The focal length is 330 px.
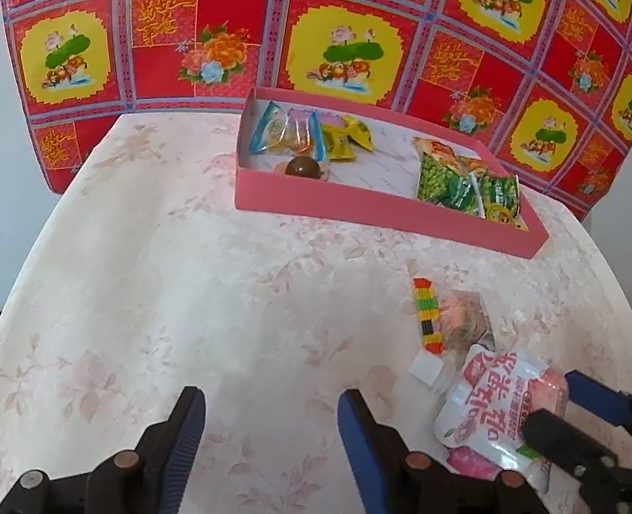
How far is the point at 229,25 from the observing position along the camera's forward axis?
0.843 ft

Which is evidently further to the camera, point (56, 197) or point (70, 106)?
point (56, 197)

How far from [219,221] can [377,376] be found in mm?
136

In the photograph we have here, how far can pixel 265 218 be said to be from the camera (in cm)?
22.1

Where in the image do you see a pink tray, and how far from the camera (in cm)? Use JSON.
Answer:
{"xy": [370, 205], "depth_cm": 22.5}

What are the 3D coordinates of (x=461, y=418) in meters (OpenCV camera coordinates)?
(0.075, 0.075, 0.139)

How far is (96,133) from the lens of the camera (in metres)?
0.31

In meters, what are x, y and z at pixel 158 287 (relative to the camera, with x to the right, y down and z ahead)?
(-0.085, 0.015, 0.166)

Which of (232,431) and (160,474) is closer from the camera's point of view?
(160,474)

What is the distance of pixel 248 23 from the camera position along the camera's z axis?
0.850ft

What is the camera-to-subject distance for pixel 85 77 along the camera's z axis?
0.25m

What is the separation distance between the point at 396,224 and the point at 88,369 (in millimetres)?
217

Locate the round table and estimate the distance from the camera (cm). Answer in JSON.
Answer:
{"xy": [174, 292], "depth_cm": 16.6}

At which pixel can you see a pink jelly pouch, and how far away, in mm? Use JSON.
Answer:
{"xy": [495, 401], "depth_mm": 139}

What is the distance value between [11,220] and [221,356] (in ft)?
1.65

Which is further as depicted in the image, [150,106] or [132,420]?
[150,106]

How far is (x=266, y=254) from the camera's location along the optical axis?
0.20 metres

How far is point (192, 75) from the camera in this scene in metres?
0.29

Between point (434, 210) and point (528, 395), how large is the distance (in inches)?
5.49

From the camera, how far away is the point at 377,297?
0.20 m
